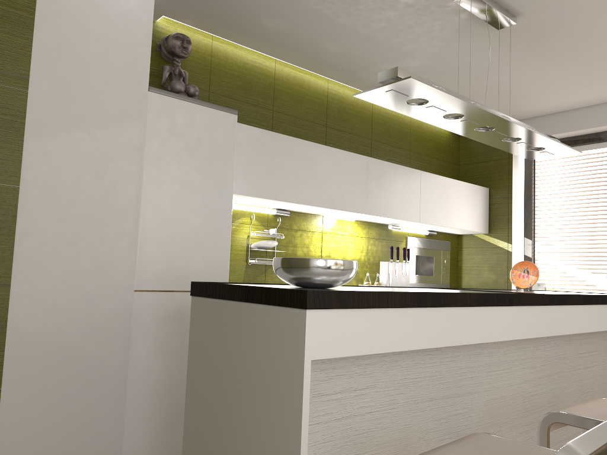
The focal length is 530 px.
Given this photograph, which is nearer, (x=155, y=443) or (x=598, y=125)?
(x=155, y=443)

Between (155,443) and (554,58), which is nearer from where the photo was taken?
(155,443)

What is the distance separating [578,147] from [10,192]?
4371mm

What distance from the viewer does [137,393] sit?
2.53 metres

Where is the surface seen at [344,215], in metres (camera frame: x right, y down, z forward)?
(0.30, -0.09, 3.95)

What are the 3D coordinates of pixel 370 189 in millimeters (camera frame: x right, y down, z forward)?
(492, -278, 3881)

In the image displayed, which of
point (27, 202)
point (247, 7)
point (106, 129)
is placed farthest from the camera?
point (247, 7)

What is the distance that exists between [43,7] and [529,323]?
2552 millimetres

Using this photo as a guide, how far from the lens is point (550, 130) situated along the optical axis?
460 cm

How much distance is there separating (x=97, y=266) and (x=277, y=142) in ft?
4.56

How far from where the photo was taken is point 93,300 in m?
2.41

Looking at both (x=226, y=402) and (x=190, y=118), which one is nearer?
(x=226, y=402)

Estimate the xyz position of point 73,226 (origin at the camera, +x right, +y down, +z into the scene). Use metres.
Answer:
(-1.04, -0.01, 2.36)

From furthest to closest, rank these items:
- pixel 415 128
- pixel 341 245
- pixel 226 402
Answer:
1. pixel 415 128
2. pixel 341 245
3. pixel 226 402

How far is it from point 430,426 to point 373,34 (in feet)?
7.47

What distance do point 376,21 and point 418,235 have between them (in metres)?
2.22

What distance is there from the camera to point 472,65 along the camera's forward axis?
3639mm

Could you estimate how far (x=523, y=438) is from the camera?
8.72 ft

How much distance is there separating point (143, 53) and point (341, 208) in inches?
65.6

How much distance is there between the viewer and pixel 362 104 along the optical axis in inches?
172

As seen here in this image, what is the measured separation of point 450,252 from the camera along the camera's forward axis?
16.7 feet

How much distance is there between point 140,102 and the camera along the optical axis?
259 centimetres

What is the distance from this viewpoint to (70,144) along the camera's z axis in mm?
2369
